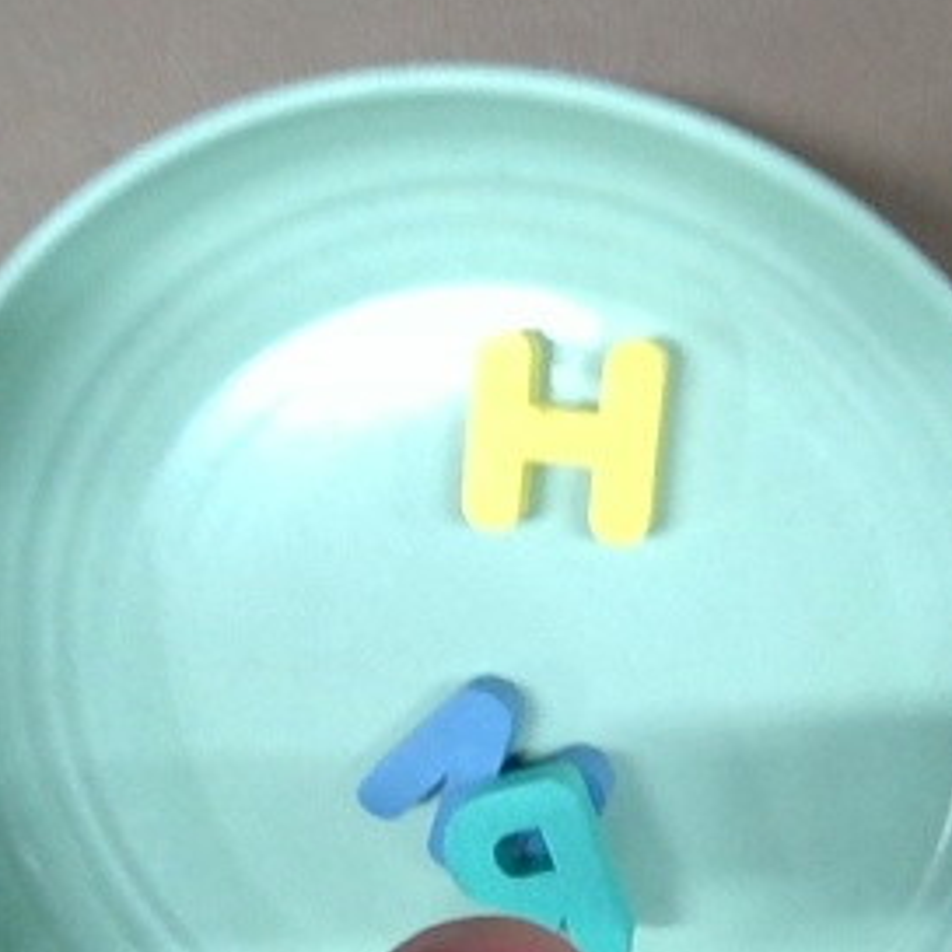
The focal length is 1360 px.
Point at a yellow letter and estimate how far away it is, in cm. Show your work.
Pixel: (523, 435)
Edge pixels: (470, 429), (658, 445)
Size in the image = sqrt((658 - 470)^2 + (445 - 429)^2) = 189 px
Actual size: about 3.0 cm
Depth = focal length * actual size / size in the image = 1360 * 3.0 / 189 = 21.6 cm
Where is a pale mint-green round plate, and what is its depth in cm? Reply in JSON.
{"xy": [187, 575], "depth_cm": 23.5}
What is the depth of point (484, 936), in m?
0.153
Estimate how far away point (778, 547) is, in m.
0.214
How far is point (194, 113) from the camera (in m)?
0.220
